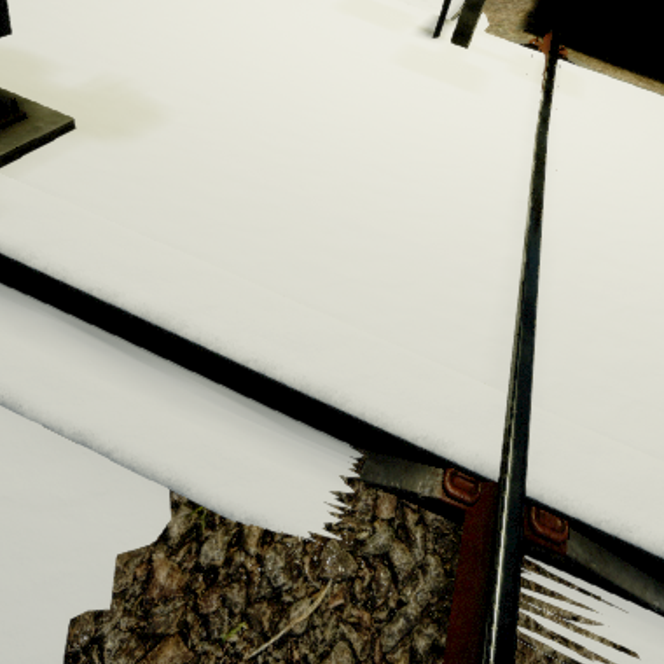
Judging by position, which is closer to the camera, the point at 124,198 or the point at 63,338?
the point at 63,338

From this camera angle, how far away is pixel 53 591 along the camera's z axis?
1.69 meters

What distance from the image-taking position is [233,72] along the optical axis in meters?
3.59

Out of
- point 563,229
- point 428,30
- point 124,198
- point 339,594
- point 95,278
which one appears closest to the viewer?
point 339,594

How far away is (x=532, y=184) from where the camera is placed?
3.26 m

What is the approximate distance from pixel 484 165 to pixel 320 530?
8.39ft

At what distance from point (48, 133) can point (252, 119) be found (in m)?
1.13

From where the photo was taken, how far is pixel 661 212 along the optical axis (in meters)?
3.59

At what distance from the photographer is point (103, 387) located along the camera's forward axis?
2047mm

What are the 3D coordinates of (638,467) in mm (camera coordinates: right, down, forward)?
(1101, 471, 2057)

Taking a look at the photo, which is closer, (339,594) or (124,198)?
(339,594)

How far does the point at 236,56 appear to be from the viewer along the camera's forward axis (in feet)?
12.4

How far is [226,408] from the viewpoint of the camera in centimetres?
210

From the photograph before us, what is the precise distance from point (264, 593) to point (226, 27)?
3998 mm

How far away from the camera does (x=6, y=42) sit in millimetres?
3178

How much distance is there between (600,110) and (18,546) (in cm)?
516

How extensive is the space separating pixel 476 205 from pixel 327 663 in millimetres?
2332

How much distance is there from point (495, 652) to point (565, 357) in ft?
4.23

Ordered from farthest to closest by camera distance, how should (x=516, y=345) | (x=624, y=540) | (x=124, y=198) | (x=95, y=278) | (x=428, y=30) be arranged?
(x=428, y=30)
(x=124, y=198)
(x=516, y=345)
(x=95, y=278)
(x=624, y=540)

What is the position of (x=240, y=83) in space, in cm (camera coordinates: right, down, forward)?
(-60, -164, 350)

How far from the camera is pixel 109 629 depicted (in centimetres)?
165

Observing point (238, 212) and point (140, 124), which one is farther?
point (140, 124)

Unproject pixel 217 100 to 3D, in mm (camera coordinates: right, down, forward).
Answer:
(-697, -1421, 3271)
